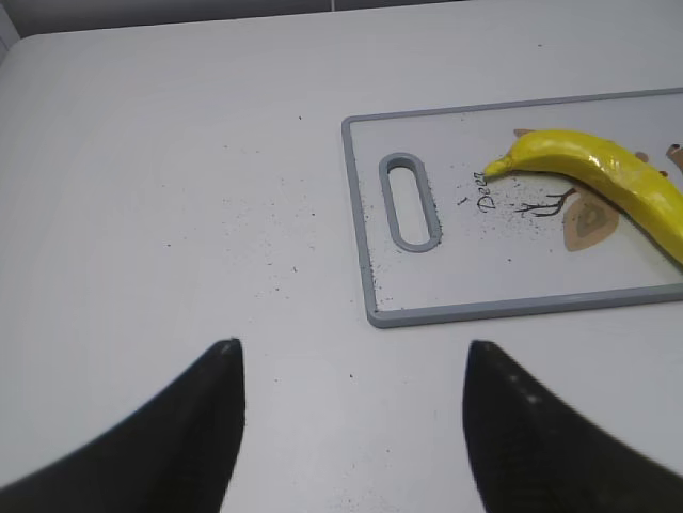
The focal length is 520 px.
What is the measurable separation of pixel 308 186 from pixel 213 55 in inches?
9.27

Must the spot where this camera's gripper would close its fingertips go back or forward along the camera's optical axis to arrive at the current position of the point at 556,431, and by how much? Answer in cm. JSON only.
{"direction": "back", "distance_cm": 3.9}

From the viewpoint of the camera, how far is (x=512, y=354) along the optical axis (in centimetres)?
36.1

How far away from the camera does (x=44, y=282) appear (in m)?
0.41

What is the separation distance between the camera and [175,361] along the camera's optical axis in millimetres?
364

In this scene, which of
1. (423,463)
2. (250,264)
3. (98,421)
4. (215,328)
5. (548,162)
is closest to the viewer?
(423,463)

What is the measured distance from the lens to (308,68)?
570 millimetres

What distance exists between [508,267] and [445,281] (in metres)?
0.05

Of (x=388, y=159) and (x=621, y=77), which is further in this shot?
(x=621, y=77)

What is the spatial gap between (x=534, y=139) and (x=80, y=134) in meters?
0.42

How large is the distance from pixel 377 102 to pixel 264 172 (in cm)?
14.4

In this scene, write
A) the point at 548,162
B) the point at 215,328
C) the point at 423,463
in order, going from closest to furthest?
the point at 423,463
the point at 215,328
the point at 548,162

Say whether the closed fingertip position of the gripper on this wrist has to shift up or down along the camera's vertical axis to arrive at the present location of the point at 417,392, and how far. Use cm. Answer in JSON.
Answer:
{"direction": "down", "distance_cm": 6.8}

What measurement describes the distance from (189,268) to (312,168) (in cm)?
14.3

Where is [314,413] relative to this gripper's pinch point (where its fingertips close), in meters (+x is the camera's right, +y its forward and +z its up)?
(-0.022, 0.219, -0.079)

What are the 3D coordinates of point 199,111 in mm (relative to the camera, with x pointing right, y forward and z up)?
(-147, 531, 130)

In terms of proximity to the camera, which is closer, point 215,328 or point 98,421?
point 98,421

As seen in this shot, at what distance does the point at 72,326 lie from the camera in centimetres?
38.3

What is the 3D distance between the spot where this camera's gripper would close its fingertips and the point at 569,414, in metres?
0.05

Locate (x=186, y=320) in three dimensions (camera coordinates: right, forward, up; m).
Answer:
(-0.116, 0.384, -0.058)

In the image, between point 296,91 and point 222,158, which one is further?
point 296,91

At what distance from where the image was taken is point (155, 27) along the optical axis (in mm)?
630

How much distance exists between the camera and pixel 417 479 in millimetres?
313

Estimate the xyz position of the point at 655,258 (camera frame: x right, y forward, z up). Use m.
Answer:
(0.235, 0.399, -0.013)

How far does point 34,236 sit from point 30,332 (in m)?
0.09

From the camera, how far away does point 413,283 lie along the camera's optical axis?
1.279ft

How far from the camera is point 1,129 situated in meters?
0.52
